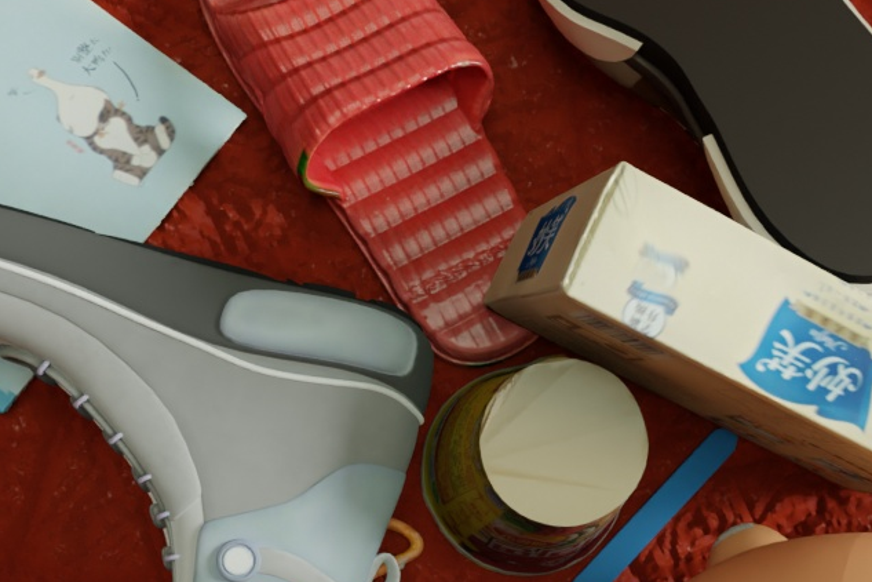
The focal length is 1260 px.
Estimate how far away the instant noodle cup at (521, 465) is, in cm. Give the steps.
Opposite edges: (421, 464), (647, 462)
Actual size ≈ 9.8 cm
Size in the image = √((647 - 421)² + (464 - 462)²) = 226 px
Distance = focal length · actual size / size in the image = 1260 · 9.8 / 226 = 54.6 cm
